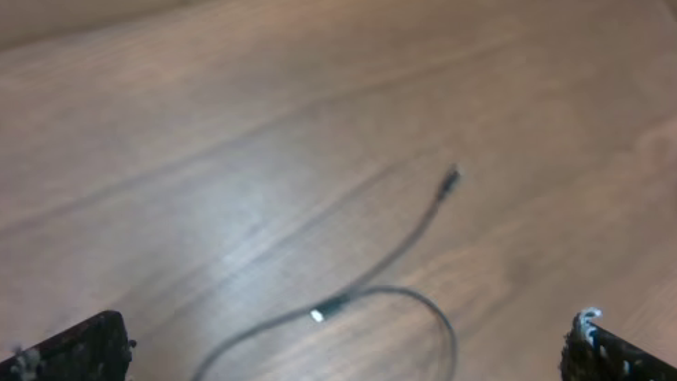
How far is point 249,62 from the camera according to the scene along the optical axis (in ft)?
1.624

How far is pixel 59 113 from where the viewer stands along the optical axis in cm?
43.0

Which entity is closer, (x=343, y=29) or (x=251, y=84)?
(x=251, y=84)

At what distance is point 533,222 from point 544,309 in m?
0.102

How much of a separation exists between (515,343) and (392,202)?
8.25 inches

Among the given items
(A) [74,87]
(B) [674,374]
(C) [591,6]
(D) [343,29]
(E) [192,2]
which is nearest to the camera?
(B) [674,374]

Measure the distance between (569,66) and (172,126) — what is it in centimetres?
54.0

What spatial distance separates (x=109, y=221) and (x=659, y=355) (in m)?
0.647

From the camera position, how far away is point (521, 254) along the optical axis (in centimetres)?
52.4

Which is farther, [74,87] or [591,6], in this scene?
[591,6]

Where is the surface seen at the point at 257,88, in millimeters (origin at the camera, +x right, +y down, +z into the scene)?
(-88, -112, 489)

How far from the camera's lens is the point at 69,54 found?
0.447 meters

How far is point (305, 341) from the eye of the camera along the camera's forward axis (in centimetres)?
43.5

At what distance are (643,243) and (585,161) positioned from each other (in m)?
0.132

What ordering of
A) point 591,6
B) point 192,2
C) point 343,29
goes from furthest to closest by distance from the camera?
point 591,6 → point 343,29 → point 192,2

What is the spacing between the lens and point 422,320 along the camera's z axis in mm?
471

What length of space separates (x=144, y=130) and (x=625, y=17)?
72.6 centimetres

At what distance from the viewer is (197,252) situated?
430mm

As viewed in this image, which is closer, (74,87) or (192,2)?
(74,87)

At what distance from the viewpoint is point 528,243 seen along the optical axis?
53.0 cm

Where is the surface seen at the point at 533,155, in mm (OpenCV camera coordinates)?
(252, -45, 566)

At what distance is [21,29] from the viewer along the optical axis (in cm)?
42.1

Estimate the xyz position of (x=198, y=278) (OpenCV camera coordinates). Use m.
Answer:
(-0.131, 0.083, 0.424)
